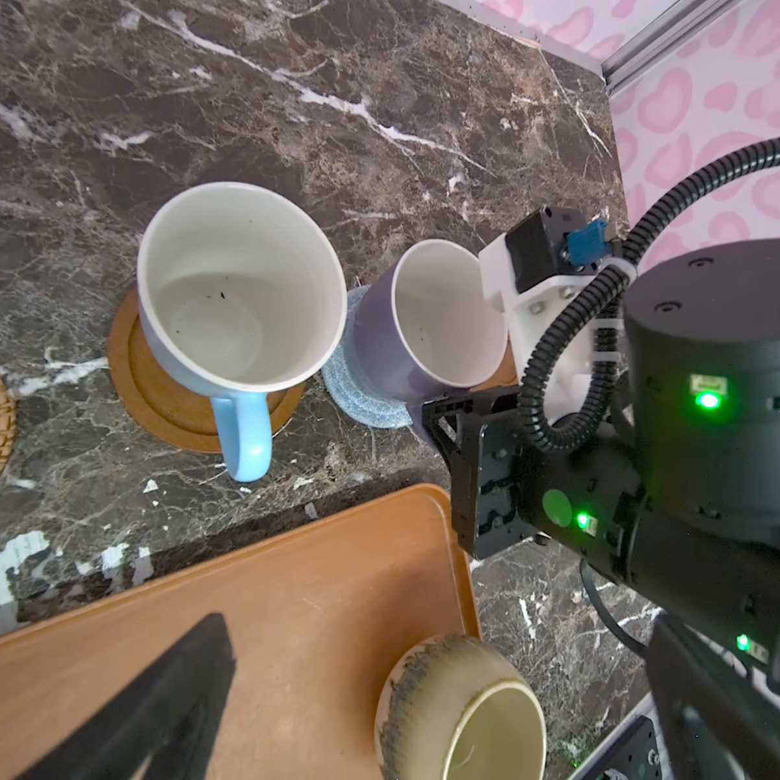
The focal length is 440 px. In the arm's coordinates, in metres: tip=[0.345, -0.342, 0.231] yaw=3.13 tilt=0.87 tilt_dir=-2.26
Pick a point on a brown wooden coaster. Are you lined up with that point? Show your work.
Brown wooden coaster: at (172, 413)
Going straight down, the gripper lands at: (226, 528)
Offset right in the picture ≈ -0.035 m
Offset up in the picture ≈ 0.064 m
Picture right, in the arm's axes = (cos(yaw), sin(yaw)) = (cos(3.13), sin(3.13)) = (-1.000, 0.012)
Picture up, in the arm's axes = (-sin(yaw), cos(yaw)) = (-0.012, -1.000)
Move = offset right × picture right + offset up × picture up = -0.035 × (-1.000, 0.012) + 0.064 × (-0.012, -1.000) = (0.034, -0.064) m
Goal = tip + move = (0.345, -0.342) + (0.034, -0.064) = (0.379, -0.406) m
Distance to move = √(0.034² + (-0.064)²) = 0.072 m
Lined up (within 0.02 m)? 0.072 ≥ 0.02, so no
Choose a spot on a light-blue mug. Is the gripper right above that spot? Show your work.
Light-blue mug: at (237, 266)
Going straight down, the gripper lands at: (226, 528)
Offset right in the picture ≈ -0.013 m (measured in the arm's xy plane; from this camera angle, the point appears right of the landing spot)
Offset up in the picture ≈ 0.139 m
Picture right, in the arm's axes = (cos(yaw), sin(yaw)) = (cos(3.13), sin(3.13)) = (-1.000, 0.012)
Picture up, in the arm's axes = (-sin(yaw), cos(yaw)) = (-0.012, -1.000)
Move = offset right × picture right + offset up × picture up = -0.013 × (-1.000, 0.012) + 0.139 × (-0.012, -1.000) = (0.011, -0.139) m
Goal = tip + move = (0.345, -0.342) + (0.011, -0.139) = (0.356, -0.481) m
Distance to move = √(0.011² + (-0.139)²) = 0.139 m
Lined up (within 0.02 m)? 0.139 ≥ 0.02, so no
